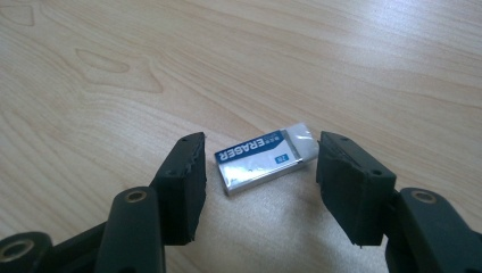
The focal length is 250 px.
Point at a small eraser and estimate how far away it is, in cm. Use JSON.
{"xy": [259, 159], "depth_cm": 10.5}
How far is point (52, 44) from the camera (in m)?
0.14
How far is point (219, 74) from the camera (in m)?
0.14
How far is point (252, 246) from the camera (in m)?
0.10
